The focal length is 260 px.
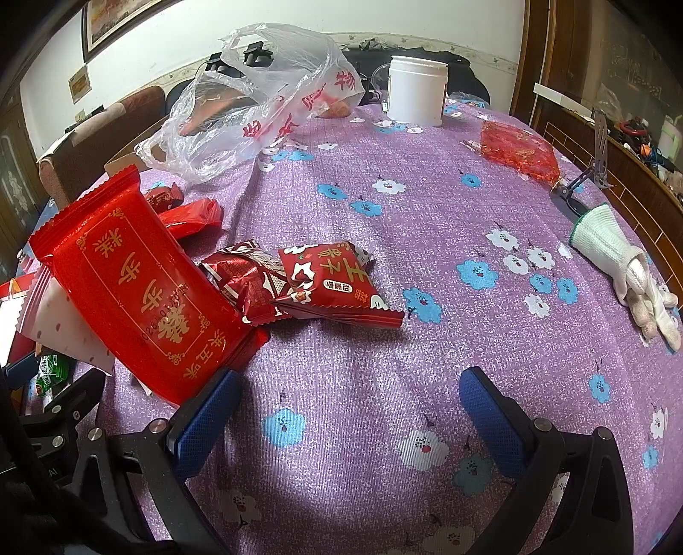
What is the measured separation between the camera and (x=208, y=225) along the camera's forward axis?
161 millimetres

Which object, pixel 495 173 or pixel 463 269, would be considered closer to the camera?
pixel 463 269

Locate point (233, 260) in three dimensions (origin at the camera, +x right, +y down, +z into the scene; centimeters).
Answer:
(-5.4, -1.6, 11.6)

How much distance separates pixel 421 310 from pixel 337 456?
8.1 cm

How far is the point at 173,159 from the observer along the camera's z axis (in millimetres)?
178

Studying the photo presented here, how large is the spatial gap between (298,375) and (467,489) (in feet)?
0.297

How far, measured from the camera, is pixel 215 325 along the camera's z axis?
0.326ft

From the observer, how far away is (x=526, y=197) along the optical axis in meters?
0.204

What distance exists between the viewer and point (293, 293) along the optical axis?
0.101 meters

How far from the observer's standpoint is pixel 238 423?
0.097m

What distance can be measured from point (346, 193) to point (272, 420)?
0.163 metres

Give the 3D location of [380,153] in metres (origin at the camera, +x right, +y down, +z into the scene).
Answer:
(0.033, -0.141, 0.234)

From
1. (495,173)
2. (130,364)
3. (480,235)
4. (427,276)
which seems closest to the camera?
(130,364)

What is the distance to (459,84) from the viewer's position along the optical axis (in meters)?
0.948

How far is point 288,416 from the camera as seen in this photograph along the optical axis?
0.100m

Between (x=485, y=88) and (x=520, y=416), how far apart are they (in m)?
1.640

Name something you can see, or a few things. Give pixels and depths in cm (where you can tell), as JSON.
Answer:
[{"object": "white glove", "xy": [619, 265]}, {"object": "large red packet", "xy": [137, 290], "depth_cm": 7.4}, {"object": "metal stand", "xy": [598, 158]}, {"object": "white tub", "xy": [416, 92], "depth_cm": 26.2}, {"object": "crinkly red bag", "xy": [519, 152], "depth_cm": 24.1}, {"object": "small red packet", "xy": [337, 284], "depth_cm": 10.4}]

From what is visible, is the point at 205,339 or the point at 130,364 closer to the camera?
the point at 130,364
